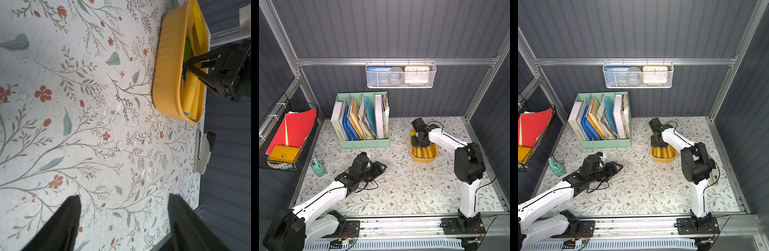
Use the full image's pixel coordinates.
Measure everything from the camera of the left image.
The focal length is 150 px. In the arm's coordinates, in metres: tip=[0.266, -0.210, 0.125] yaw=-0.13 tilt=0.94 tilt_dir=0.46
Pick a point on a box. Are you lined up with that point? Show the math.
Box: at (168, 77)
Where the gripper would land if lowered straight down: (50, 166)
Offset right in the picture ≈ 0.201 m
Offset up in the picture ≈ 0.122 m
Picture right, in the arm's axes = (cos(yaw), sin(yaw)) = (cos(-0.13), sin(-0.13)) = (0.992, -0.130)
Picture up, in the arm's axes = (-sin(yaw), cos(yaw)) = (0.130, 0.992)
Move = offset right · picture right + offset up · picture up = 0.201 · (0.992, -0.130) + 0.122 · (0.130, 0.992) = (0.215, 0.095) m
Target = tip + move = (0.266, -0.210) + (0.215, 0.095) = (0.481, -0.115) m
Distance to move = √(0.215² + 0.095²) = 0.235 m
Lined up (within 0.02 m)? 0.235 ≥ 0.02, so no
